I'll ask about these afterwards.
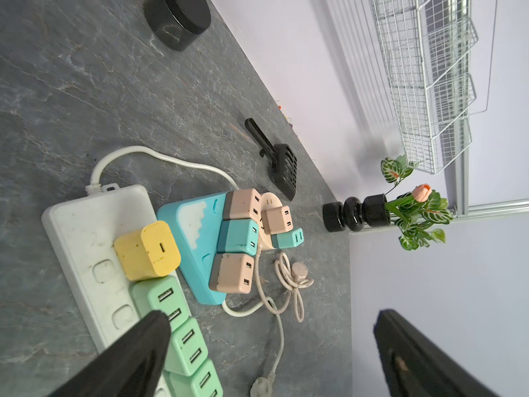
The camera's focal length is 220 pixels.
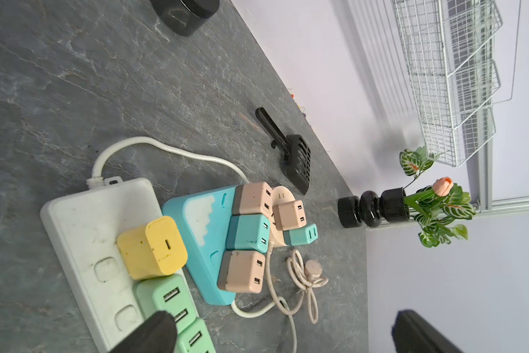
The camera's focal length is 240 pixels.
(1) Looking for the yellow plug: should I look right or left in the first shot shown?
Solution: left
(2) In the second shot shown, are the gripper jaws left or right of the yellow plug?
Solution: right
